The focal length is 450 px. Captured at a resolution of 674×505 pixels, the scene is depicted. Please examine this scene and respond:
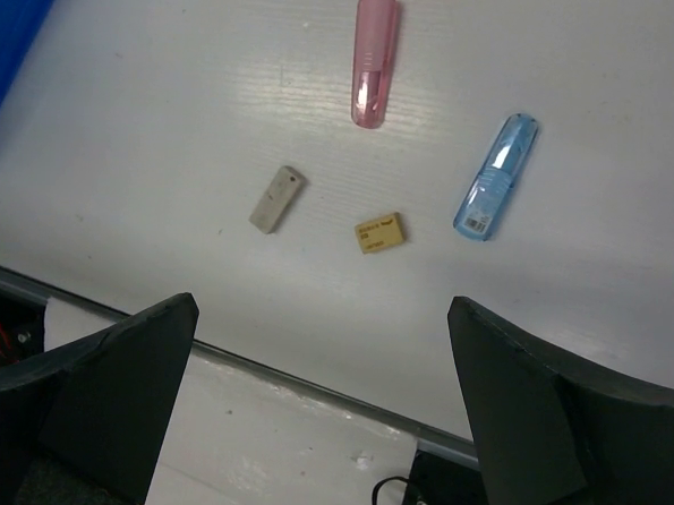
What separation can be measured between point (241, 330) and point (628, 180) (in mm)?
313

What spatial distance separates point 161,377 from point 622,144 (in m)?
0.283

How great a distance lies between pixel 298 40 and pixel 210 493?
0.435m

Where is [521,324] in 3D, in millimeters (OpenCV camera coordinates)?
(129, 50, 311)

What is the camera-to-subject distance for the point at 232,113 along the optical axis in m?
0.354

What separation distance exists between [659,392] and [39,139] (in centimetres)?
51.9

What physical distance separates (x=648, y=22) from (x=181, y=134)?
33.5 cm

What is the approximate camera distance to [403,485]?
1.203 ft

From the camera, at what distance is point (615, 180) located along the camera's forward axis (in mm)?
272

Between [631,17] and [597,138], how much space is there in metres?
0.069

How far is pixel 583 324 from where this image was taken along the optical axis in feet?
0.972

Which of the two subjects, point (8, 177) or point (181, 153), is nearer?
point (181, 153)

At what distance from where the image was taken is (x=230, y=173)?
36.6 cm

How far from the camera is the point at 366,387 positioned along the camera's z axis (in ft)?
1.196

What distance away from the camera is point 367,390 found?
1.196 feet

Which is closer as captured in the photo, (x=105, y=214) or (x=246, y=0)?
(x=246, y=0)

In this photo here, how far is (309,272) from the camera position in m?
0.360

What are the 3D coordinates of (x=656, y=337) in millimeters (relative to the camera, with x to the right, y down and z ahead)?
(205, 55, 283)

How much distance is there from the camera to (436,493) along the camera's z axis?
0.354 m

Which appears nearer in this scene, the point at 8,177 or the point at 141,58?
the point at 141,58

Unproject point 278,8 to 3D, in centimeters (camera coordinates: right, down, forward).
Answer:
(-4.3, -18.0, 32.3)

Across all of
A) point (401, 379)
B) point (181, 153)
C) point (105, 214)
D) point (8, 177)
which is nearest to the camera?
point (401, 379)

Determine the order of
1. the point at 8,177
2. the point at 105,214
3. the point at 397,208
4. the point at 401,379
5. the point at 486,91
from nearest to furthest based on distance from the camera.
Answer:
1. the point at 486,91
2. the point at 397,208
3. the point at 401,379
4. the point at 105,214
5. the point at 8,177
